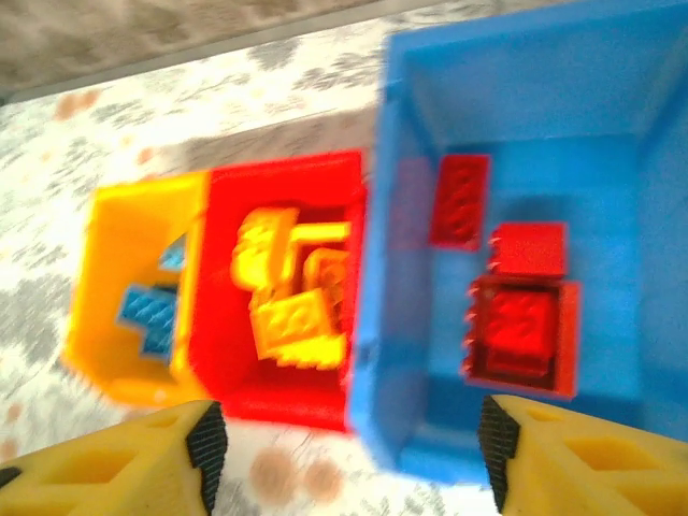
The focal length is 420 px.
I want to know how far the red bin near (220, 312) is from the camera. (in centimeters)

roughly 29.6 centimeters

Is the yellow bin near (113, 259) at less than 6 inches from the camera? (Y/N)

N

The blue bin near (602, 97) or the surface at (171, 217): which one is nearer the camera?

the blue bin near (602, 97)

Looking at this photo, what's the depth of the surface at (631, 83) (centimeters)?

roughly 22.6 centimeters

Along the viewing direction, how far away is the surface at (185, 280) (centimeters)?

roughly 29.0 centimeters

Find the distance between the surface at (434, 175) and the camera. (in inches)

roughly 11.5 inches

